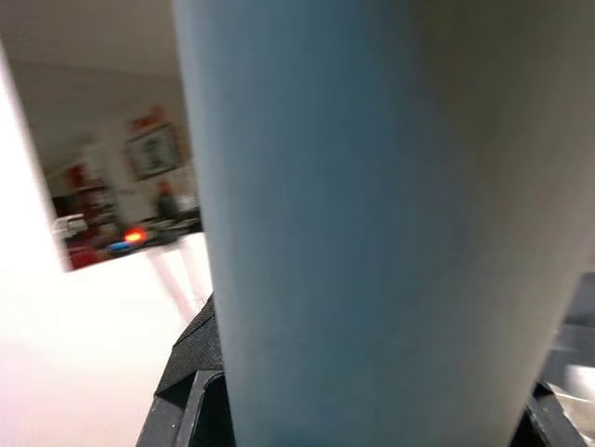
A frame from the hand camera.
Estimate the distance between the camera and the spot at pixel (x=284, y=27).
4 centimeters

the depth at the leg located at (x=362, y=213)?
4 centimeters

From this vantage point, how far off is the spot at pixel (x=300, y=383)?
6 centimeters

